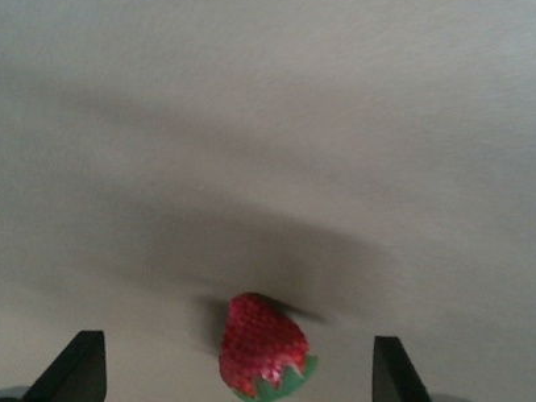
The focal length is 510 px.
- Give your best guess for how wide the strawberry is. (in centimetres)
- 3.0 cm or so.
